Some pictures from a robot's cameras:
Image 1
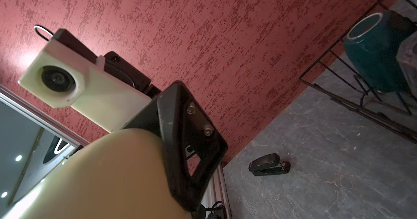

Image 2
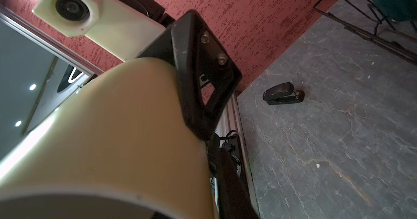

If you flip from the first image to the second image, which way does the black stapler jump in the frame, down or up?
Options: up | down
up
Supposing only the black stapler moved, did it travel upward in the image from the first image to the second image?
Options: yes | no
yes
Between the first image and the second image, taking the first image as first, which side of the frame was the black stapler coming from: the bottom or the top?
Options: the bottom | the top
the bottom
